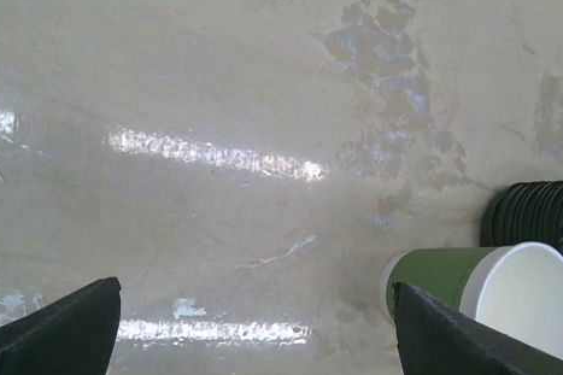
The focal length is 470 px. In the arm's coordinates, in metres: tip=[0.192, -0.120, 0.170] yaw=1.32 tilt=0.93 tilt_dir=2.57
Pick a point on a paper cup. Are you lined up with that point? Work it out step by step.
Paper cup: at (516, 289)
Spot straight below the gripper: (165, 256)
Offset right in the image ≈ 0.210 m
Offset up in the image ≈ -0.022 m
Image right, in the arm's axes = (cos(yaw), sin(yaw)) = (cos(1.32), sin(1.32)) = (0.248, 0.969)
Image up, in the arm's axes = (-sin(yaw), cos(yaw)) = (-0.969, 0.248)
Move = offset right · image right + offset up · image up = 0.210 · (0.248, 0.969) + (-0.022) · (-0.969, 0.248) = (0.073, 0.198) m
New position = tip + move = (0.192, -0.120) + (0.073, 0.198) = (0.265, 0.078) m
Length of the move = √(0.073² + 0.198²) = 0.211 m
Lined up (within 0.02 m)? 0.211 ≥ 0.02, so no
